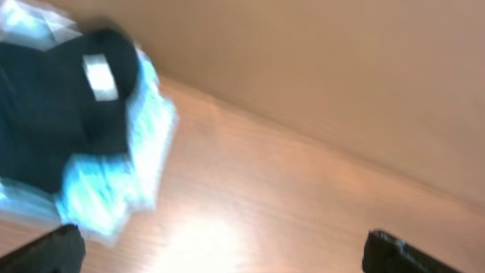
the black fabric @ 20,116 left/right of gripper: left
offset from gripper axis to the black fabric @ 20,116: left 219 millimetres, then down 47 millimetres
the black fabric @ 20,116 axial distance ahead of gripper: 220 millimetres
